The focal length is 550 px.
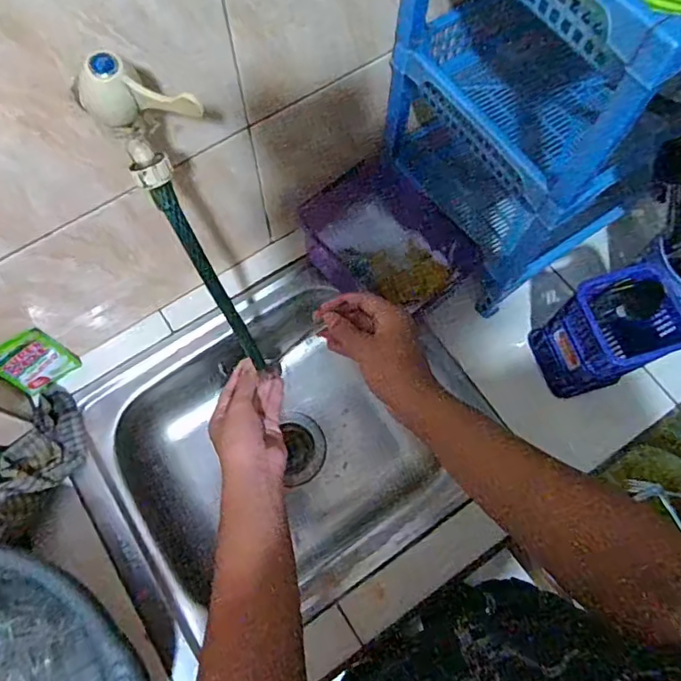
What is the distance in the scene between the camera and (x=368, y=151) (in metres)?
0.72

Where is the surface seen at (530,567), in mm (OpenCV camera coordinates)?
(159, 191, 476)

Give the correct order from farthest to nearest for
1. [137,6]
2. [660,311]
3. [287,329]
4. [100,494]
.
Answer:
[287,329]
[100,494]
[660,311]
[137,6]

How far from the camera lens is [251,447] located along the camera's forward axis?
0.57m

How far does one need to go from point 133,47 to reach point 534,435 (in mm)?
782

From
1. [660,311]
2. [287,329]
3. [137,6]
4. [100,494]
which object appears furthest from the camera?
[287,329]

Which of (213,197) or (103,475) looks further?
(103,475)

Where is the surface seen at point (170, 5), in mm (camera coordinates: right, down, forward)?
(-133, -259, 409)

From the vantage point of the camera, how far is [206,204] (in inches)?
24.94

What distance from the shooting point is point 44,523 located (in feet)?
2.14

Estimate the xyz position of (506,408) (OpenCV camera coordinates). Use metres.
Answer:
(0.271, 0.111, 0.920)

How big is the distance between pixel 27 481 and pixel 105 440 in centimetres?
10.1

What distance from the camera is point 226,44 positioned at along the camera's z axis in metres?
0.47

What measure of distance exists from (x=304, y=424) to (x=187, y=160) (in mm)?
433

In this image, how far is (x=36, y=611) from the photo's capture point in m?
0.58

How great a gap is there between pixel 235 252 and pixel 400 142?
0.881 feet

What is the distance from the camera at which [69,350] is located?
71.1cm

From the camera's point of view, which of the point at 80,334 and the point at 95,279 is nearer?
the point at 95,279

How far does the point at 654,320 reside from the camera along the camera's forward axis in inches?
25.26

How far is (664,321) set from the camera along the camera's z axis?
2.084ft

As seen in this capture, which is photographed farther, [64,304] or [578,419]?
[578,419]

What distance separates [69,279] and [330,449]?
0.44m

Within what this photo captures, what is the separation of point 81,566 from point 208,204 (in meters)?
0.46
